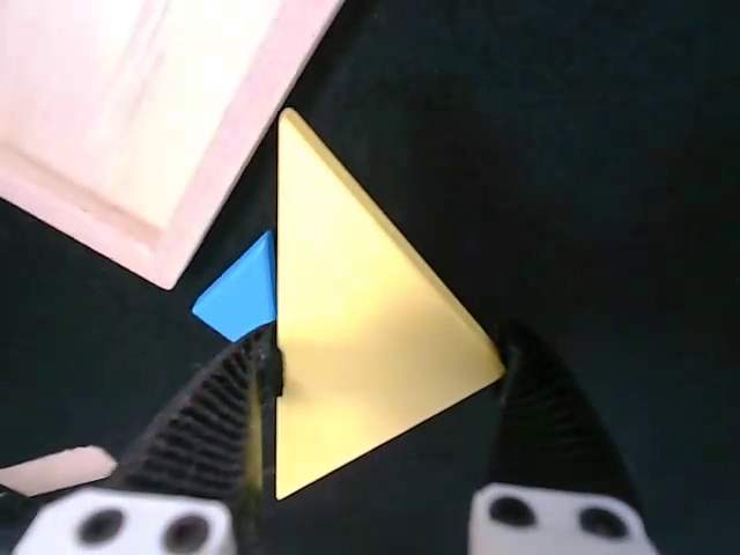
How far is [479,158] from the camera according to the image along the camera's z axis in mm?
133

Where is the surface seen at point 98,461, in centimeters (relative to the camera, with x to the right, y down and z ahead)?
(-10.2, 7.4, 20.3)

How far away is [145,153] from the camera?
0.137m

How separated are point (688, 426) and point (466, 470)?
7.6 centimetres

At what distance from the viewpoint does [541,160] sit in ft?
0.434

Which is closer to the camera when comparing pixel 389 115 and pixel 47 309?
pixel 389 115

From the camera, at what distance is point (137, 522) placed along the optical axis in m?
0.074

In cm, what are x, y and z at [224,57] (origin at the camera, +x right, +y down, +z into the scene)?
(-3.2, -5.0, 12.4)

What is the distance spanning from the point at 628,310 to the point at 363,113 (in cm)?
9.5

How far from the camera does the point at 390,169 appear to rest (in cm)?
13.6

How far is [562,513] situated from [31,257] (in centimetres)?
15.6

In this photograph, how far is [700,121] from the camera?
0.411 feet

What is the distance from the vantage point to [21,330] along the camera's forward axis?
0.172 metres

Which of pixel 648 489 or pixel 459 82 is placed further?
pixel 648 489

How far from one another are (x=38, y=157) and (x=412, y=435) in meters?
0.145

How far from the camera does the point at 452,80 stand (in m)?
0.124

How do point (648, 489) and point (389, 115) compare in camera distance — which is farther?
point (648, 489)

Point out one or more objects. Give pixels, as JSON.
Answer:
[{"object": "yellow triangle", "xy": [360, 348]}]
